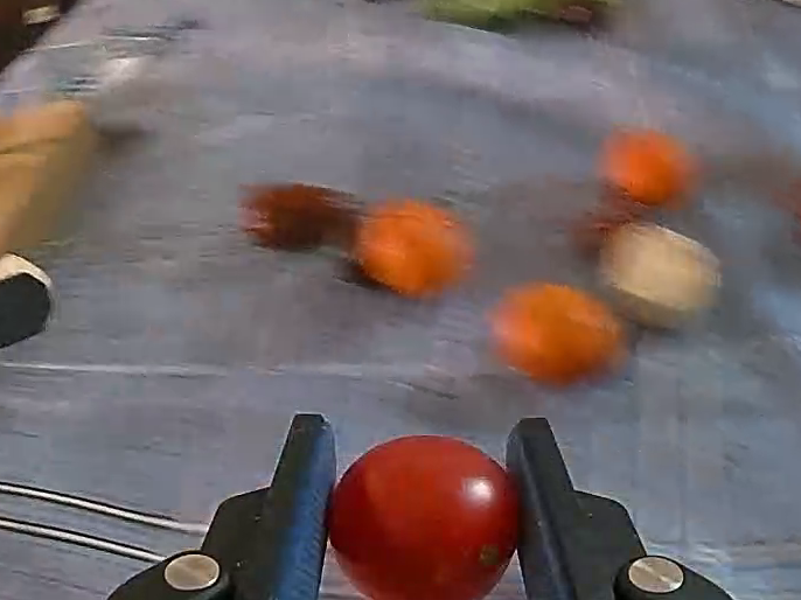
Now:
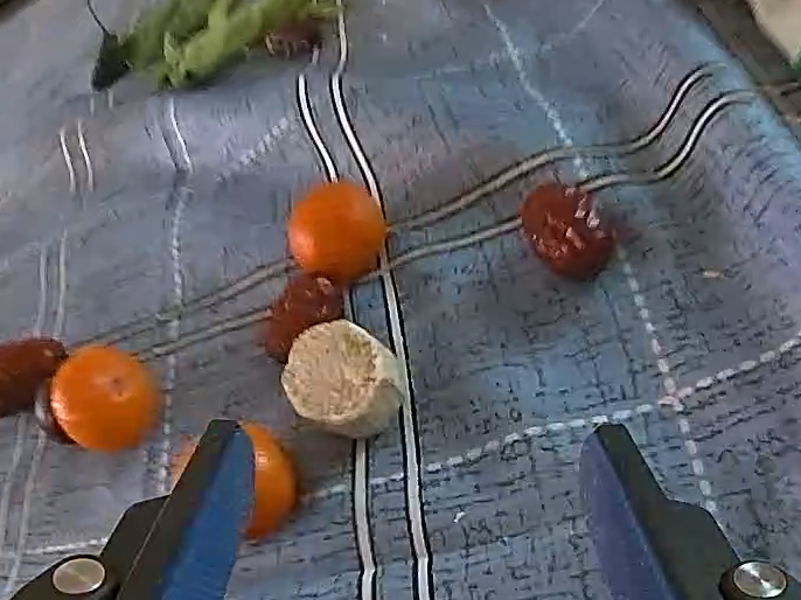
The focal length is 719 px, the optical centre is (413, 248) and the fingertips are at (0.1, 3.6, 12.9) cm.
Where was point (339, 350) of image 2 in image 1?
[664, 251]
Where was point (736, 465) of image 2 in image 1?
out of view
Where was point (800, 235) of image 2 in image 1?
out of view
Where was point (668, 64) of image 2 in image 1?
out of view
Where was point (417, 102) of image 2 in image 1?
[701, 92]
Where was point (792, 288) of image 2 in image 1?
out of view
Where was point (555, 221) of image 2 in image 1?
out of view
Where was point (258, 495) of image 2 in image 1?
[571, 347]
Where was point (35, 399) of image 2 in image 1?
[322, 237]
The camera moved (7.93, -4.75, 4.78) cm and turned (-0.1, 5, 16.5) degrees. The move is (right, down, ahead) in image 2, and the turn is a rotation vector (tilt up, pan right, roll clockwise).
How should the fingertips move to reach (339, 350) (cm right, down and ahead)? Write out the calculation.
Same point in image 1: (664, 251)
Lens distortion: small
With the camera's turn undone = (664, 251) rotated by (0.1, -5, -16.5) degrees = (587, 189)
Shift in x = 587 - 339 = 248 px
Pixels from centre = 587 - 413 = 174 px
Depth = (focal length × move right - pixels from centre × move ahead) / shift = (719 × 7.93 - 174 × 4.78) / 248 = (5701.67 - 831.72) / 248 = 4869.95 / 248 = 19.6 cm
Right of the camera = (x - centre x) × depth / focal length = (339 - 413) × 19.6 / 719 = -2.0 cm
Down from the camera = (y - centre y) × depth / focal length = (350 - 248) × 19.6 / 719 = 2.8 cm
From the fingertips = (right, down, depth) - fingertips = (-2.0, 2.8, 19.6) - (0.1, 3.6, 12.9) = (-2.1, -0.8, 6.7) cm
Is that point where the fingertips would close? no
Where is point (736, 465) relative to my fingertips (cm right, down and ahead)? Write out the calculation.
Same point in image 1: out of view, so can't triangulate
Estimated depth ≈ 14.7 cm
Right of the camera ≈ 7.4 cm
Down from the camera ≈ 4.9 cm
From the fingertips = (right, down, depth) - fingertips = (7.4, 4.9, 14.7) - (0.1, 3.6, 12.9) = (7.3, 1.3, 1.8) cm
Is that point where the fingertips would close? no
